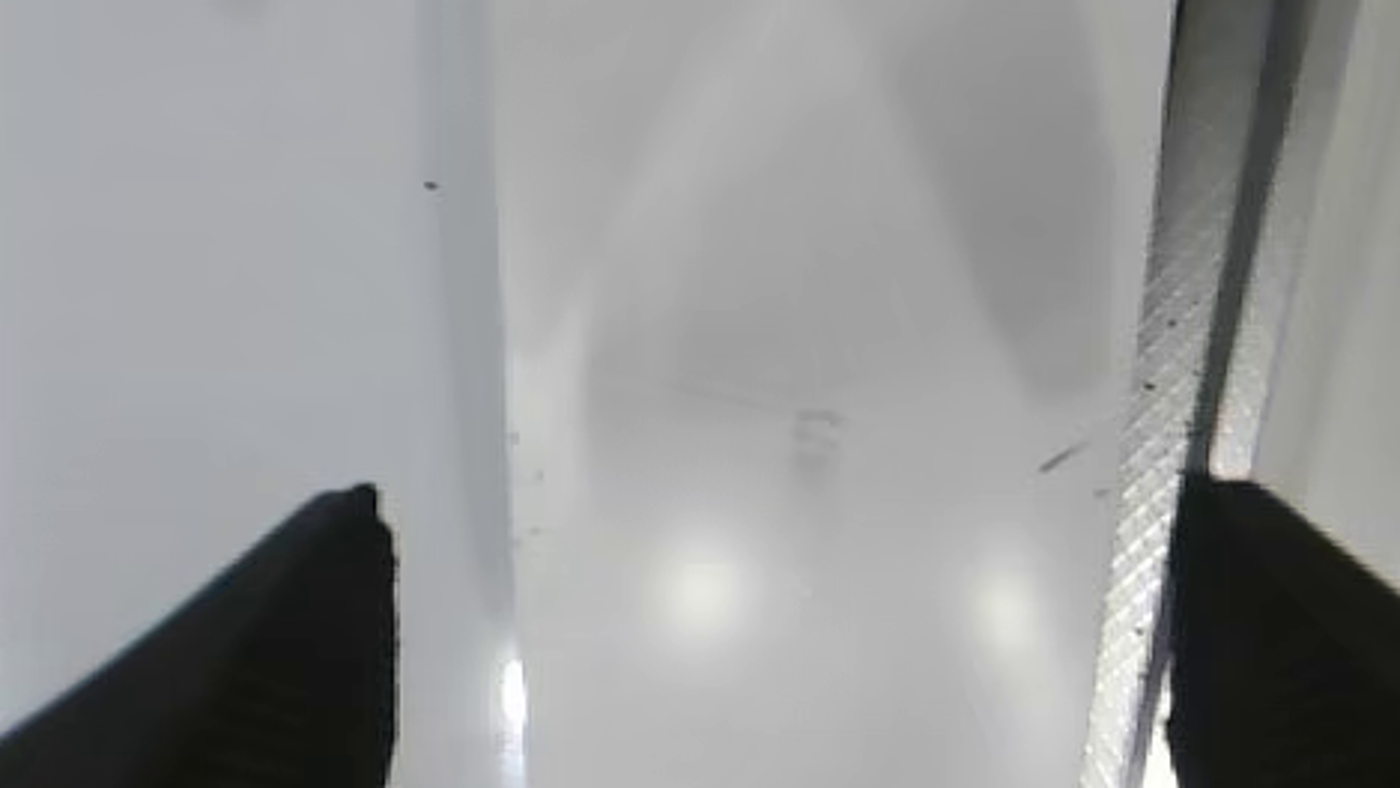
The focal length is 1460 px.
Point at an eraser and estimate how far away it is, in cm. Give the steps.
Pixel: (831, 356)
Edges: (509, 365), (1121, 391)
Apparent size = sqrt((1121 - 509)**2 + (391 - 365)**2) = 613 px
True size ~ 5.8 cm
Depth = focal length * true size / apparent size = 1460 * 5.8 / 613 = 13.8 cm
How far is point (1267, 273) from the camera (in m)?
0.164
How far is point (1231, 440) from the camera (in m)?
0.170
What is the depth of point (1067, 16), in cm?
12.4
